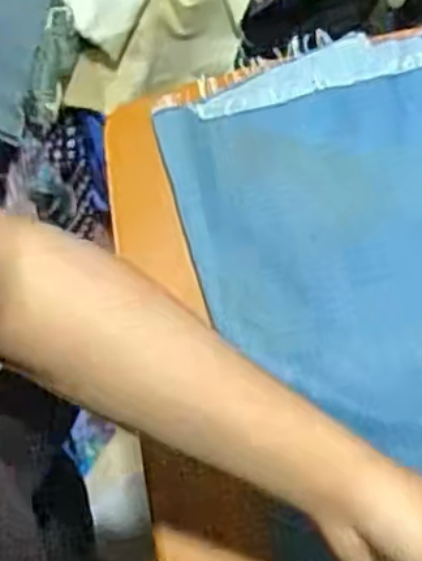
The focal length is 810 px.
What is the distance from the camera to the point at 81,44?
2.807 ft

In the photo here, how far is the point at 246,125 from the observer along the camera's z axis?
0.657 metres

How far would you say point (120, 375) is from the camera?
386 mm

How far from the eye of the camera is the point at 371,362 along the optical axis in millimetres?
607

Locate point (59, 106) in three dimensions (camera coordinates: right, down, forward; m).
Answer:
(-0.174, -0.200, 0.917)

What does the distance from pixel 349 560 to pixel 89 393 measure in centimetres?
15.5

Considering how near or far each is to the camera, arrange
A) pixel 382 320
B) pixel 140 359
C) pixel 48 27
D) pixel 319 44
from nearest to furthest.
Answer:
1. pixel 140 359
2. pixel 382 320
3. pixel 319 44
4. pixel 48 27

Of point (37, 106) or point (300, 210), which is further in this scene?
point (37, 106)

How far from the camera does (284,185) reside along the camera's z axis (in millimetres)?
645

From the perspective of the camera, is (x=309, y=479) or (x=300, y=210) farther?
(x=300, y=210)

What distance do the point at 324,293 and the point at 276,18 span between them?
1.278 ft

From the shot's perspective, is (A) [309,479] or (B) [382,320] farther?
(B) [382,320]

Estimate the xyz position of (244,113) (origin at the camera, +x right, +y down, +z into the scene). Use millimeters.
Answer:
(27, -137, 658)

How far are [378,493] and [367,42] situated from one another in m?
0.410

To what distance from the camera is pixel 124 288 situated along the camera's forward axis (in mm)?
379

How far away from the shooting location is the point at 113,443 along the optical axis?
1.333 metres

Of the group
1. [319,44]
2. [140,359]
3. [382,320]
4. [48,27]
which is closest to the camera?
[140,359]

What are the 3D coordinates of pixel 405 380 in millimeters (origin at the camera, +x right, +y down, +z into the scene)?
(141, 72, 601)

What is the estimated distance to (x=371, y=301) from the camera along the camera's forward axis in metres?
0.619

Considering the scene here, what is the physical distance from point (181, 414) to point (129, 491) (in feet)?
3.194

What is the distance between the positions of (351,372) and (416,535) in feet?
0.719

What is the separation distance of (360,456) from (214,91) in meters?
0.372

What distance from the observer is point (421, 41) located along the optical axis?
662 mm
